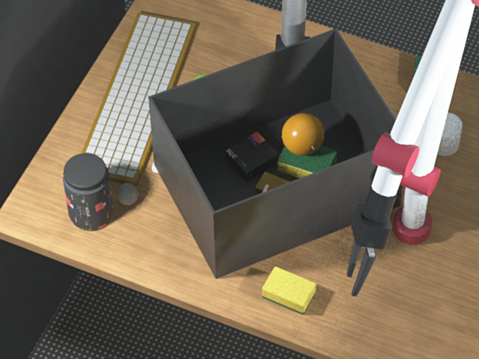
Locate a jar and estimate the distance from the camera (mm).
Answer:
(87, 191), 3124 mm

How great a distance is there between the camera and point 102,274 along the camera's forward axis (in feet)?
10.464

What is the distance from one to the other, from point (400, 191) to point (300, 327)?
13.56 inches

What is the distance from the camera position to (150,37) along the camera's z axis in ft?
11.479

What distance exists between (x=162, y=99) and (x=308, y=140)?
11.75 inches

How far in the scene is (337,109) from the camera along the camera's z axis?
11.138 feet

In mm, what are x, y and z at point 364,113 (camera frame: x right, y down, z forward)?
(246, -130, 3243)

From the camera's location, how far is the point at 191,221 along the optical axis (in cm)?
317.4

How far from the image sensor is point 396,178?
2785mm

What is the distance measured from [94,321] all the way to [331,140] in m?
0.973

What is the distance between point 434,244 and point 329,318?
267 mm

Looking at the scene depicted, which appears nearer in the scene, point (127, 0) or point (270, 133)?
point (270, 133)

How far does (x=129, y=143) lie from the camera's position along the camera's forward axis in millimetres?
3332

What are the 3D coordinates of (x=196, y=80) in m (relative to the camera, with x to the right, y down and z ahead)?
(-0.082, -0.190, 3.164)

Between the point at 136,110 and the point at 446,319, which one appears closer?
the point at 446,319

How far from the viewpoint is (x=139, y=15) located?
3536 mm

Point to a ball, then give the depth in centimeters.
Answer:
(127, 194), 323.2 centimeters

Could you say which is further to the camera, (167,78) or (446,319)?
(167,78)

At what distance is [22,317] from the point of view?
12.616 ft
